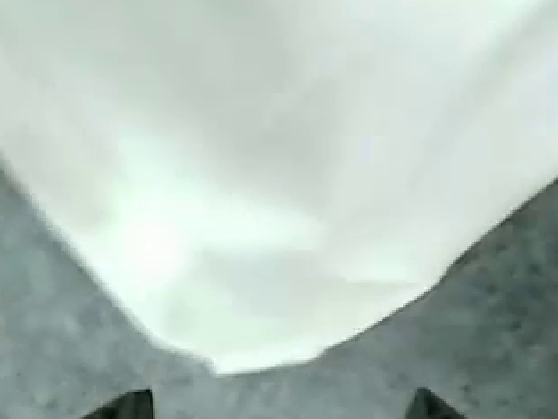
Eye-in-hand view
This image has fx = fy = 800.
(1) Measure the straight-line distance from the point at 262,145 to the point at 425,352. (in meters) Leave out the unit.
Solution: 0.060
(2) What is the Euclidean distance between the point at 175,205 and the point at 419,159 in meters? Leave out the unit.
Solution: 0.045
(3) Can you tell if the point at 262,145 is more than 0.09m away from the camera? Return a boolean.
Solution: True
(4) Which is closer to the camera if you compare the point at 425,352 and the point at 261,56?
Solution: point at 261,56
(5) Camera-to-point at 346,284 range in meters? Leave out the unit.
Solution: 0.151
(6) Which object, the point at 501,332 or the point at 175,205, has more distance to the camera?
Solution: point at 501,332
